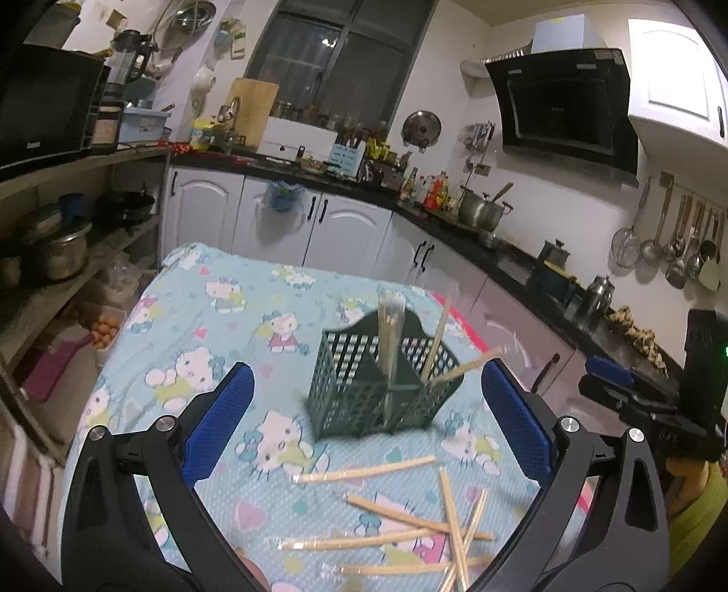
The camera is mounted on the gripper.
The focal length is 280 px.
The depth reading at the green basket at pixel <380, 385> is 0.29 m.
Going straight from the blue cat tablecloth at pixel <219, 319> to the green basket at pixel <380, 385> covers 0.32 m.
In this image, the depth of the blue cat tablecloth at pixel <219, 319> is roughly 0.44 m.
